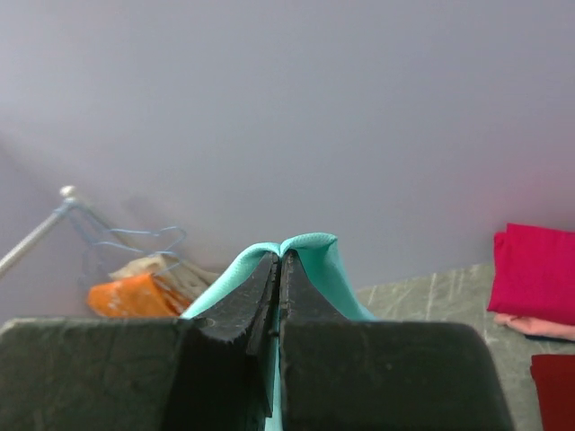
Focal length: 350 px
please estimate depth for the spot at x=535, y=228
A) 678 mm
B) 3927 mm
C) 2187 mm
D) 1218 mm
A) 678 mm
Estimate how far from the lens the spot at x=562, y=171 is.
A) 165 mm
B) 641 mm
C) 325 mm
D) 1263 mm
B) 641 mm
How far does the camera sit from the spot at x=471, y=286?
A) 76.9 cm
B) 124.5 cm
A) 76.9 cm
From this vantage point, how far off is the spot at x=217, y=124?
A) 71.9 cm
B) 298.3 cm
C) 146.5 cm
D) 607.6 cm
A) 71.9 cm
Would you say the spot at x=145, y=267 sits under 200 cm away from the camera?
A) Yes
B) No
A) Yes
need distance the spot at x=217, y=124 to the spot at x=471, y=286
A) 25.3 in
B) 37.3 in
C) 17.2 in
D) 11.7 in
A) 25.3 in
